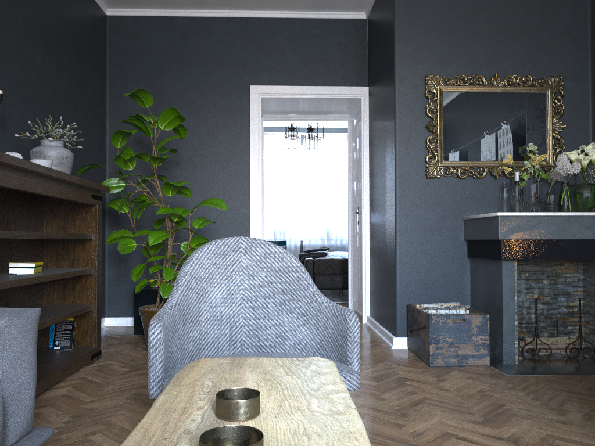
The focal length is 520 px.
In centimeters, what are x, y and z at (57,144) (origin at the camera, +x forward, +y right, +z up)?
(310, -144, 52)

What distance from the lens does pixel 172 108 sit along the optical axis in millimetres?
3672

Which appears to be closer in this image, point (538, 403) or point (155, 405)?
point (155, 405)

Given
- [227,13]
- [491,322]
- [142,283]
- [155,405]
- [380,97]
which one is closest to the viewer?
[155,405]

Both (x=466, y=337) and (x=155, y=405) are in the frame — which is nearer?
(x=155, y=405)

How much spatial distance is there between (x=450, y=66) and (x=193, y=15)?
2.53m

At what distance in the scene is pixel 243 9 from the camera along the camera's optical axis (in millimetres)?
4894

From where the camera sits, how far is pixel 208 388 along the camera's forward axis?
2.84ft

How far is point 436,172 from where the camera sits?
150 inches

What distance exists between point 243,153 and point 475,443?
3527mm

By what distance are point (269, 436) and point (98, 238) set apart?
3.09m

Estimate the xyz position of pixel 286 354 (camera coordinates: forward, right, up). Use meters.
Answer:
(1.72, -0.04, -0.41)

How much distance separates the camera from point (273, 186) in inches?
374

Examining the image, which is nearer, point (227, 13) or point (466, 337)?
point (466, 337)

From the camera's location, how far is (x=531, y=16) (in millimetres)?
3894

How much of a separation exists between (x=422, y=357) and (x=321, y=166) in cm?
644

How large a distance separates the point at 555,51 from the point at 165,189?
3101mm

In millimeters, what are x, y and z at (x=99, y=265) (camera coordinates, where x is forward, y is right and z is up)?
(3464, -1334, -228)

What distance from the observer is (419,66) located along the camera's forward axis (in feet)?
12.6

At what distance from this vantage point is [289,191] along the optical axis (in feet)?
31.0

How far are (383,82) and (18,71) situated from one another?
2.68 meters

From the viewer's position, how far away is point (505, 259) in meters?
3.26

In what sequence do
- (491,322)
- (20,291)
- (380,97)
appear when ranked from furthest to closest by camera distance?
(380,97) → (491,322) → (20,291)
